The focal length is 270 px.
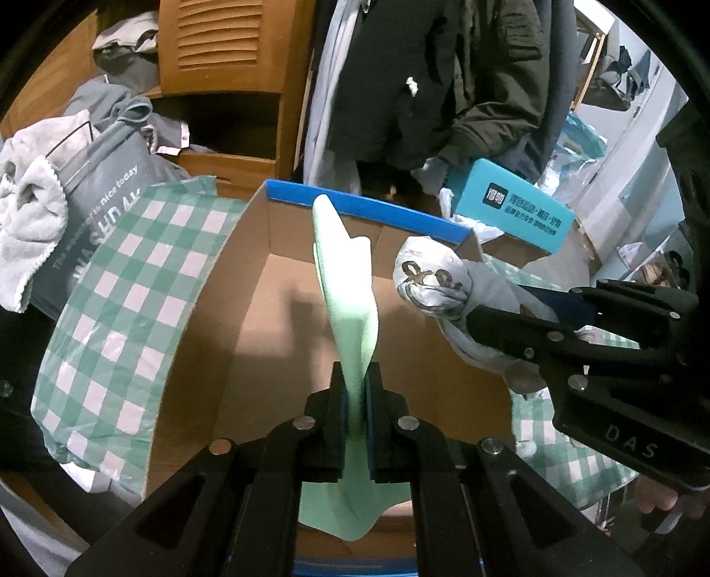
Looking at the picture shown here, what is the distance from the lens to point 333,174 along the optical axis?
0.69 meters

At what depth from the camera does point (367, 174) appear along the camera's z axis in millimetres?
812

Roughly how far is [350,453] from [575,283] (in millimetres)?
1540

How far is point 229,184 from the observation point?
0.72 meters

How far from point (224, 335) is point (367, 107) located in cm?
48.1

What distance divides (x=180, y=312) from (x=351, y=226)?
8.65 inches

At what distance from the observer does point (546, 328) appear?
0.09 m

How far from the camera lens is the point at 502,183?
474 millimetres

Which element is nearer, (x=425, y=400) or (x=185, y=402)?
(x=185, y=402)

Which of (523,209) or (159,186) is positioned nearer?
(159,186)

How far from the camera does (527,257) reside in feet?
2.09

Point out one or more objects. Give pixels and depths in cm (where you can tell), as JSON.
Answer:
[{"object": "green-and-white checked sheet", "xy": [119, 311], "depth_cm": 24.3}, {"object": "teal box", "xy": [510, 207], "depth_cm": 50.8}, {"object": "light green cloth", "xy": [347, 288], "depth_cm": 11.8}, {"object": "open cardboard box", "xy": [267, 284], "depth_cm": 30.7}, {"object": "grey laundry bag", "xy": [98, 195]}, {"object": "wooden cabinet", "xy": [222, 89], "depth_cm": 46.4}]

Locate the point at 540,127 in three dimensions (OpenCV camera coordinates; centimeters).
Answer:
(40.7, -37.5, 39.6)

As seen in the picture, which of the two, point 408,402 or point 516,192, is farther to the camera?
point 516,192

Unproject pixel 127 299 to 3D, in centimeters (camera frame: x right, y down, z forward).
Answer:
(-28.4, 0.0, 25.4)

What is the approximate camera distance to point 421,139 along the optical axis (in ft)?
1.62

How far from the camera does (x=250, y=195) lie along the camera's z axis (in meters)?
0.75

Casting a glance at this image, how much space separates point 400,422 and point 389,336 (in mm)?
226
